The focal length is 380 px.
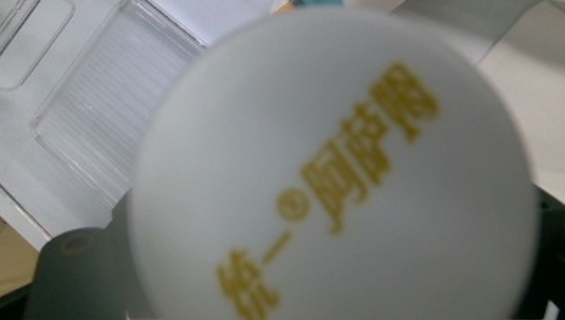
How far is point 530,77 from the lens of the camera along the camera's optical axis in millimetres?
264

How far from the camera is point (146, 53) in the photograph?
31.7cm

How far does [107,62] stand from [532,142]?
0.340 meters

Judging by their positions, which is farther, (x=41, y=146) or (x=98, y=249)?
(x=41, y=146)

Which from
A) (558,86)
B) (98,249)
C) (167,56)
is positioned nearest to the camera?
(98,249)

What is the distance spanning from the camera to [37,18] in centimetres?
34.2

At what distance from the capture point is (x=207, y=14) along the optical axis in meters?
0.308

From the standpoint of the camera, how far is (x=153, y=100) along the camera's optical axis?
31.5 centimetres

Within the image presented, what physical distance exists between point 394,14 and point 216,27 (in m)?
0.141

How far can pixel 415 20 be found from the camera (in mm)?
278

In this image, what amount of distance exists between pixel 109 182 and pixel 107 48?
0.382 feet

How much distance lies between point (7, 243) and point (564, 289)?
525 millimetres

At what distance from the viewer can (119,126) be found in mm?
321

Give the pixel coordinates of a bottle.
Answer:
(334,186)

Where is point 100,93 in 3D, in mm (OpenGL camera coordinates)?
(-157, 58, -325)

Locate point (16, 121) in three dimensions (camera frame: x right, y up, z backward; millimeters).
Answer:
(-240, 35, -341)

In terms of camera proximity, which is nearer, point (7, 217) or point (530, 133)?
point (530, 133)

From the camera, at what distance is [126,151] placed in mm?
319
